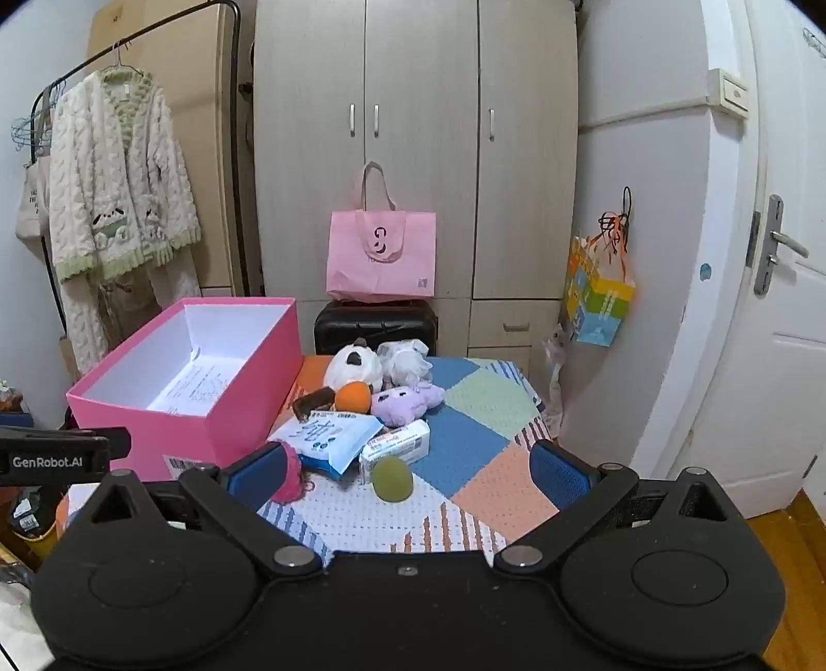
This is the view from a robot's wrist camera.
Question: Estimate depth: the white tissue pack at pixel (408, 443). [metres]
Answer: 0.382

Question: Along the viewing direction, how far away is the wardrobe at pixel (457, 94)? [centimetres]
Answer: 97.7

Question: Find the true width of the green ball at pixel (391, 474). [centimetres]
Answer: 3.9

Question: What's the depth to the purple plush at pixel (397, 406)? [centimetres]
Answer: 42.4

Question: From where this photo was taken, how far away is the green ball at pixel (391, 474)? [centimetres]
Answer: 35.0

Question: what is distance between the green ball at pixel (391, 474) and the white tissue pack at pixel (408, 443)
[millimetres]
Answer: 42

